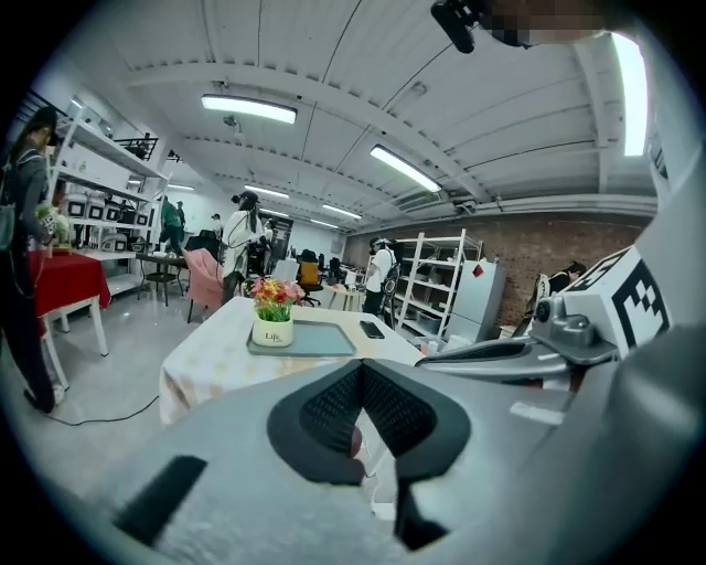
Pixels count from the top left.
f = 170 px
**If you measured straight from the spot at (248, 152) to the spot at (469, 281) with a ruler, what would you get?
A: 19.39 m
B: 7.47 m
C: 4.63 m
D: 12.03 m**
C

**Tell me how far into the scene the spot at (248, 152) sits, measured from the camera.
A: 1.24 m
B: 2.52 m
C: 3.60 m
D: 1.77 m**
B

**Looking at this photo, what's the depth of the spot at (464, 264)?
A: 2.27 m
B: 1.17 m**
A

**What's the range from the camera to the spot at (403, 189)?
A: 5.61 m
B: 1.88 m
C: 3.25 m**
C

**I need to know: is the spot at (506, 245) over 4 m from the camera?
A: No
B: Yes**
A

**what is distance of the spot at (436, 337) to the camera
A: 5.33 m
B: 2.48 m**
B

